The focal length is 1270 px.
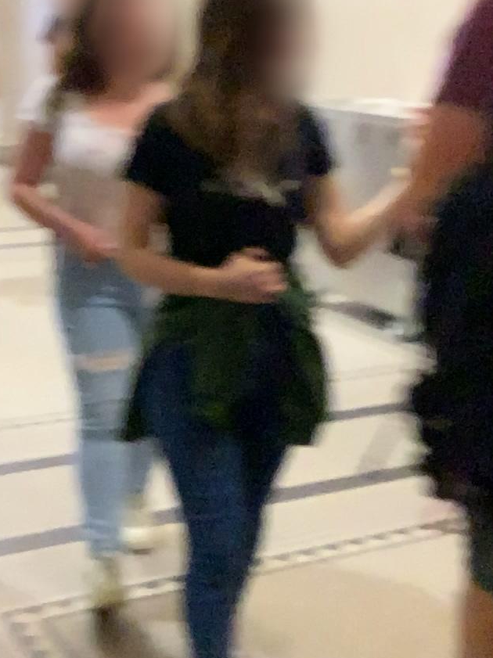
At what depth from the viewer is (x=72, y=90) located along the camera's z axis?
310 cm

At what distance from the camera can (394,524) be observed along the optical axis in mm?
3676

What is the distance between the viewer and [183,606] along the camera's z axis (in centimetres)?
248

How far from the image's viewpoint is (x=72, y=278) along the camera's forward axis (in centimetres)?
325

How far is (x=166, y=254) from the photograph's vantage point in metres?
2.40

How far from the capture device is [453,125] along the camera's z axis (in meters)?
1.72

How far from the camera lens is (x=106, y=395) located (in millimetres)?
3144

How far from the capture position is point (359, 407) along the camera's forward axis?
190 inches

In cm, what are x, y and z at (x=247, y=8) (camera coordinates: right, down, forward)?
(0, -55, 222)

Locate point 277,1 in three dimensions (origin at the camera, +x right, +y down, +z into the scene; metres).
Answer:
(0.05, -0.57, 2.24)

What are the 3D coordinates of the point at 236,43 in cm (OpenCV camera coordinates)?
(-2, -50, 223)

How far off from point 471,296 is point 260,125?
107cm

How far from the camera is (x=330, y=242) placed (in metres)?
2.43
